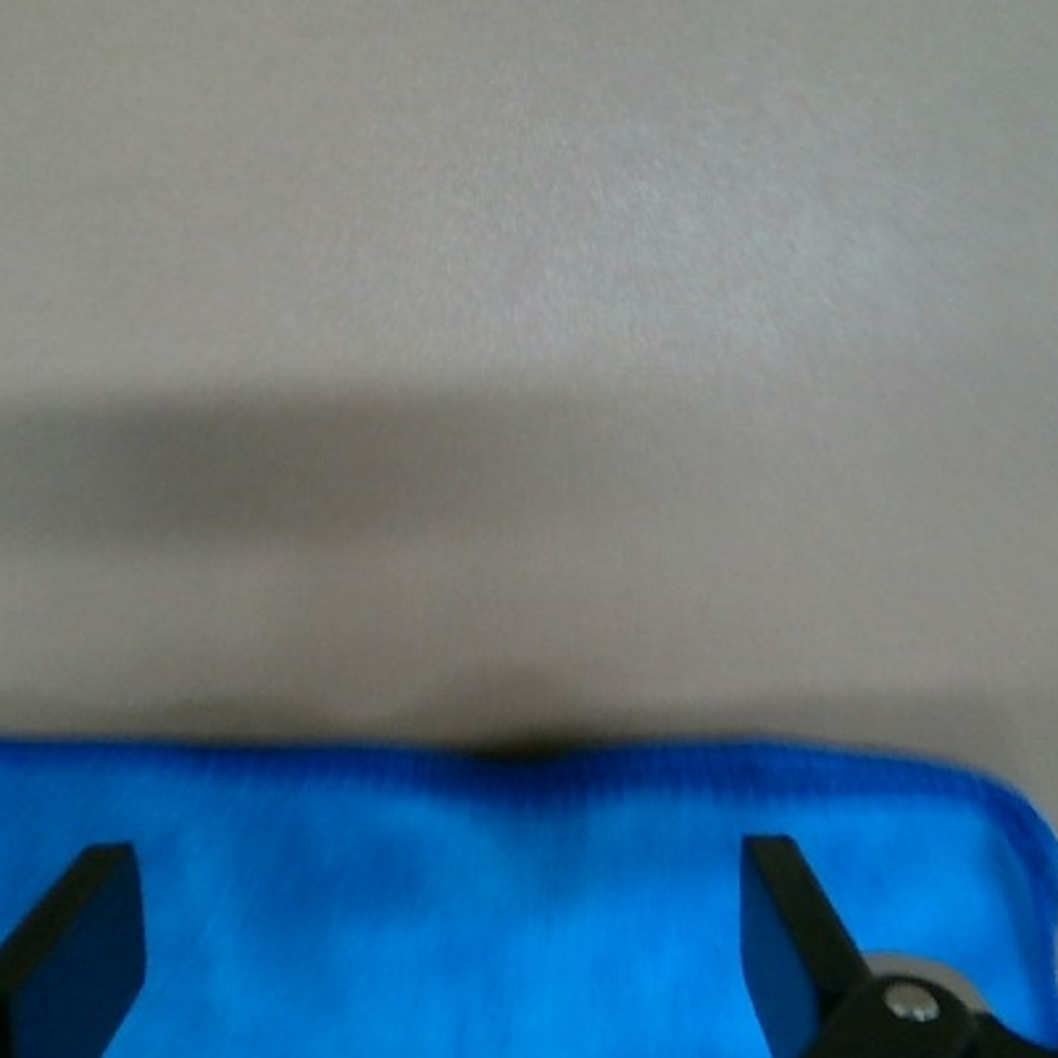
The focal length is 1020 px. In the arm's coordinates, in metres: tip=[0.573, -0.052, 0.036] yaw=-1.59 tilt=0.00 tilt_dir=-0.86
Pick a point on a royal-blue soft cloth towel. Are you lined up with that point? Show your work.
Royal-blue soft cloth towel: at (393, 930)
Where the gripper would land: (452, 768)
Error right in the image: about -0.012 m
Error up in the image: about -0.032 m
Image right, in the arm's axes = (cos(yaw), sin(yaw)) = (cos(-1.59), sin(-1.59)) = (-0.019, -1.000)
Image up, in the arm's axes = (-sin(yaw), cos(yaw)) = (1.000, -0.019)
Move = error right * image right + error up * image up = -0.012 * (-0.019, -1.000) + (-0.032) * (1.000, -0.019) = (-0.032, 0.013) m
Goal = tip + move = (0.573, -0.052) + (-0.032, 0.013) = (0.541, -0.039) m
Distance to move = sqrt((-0.032)^2 + 0.013^2) = 0.035 m
Lined up (within 0.02 m)? 0.035 >= 0.02, so no
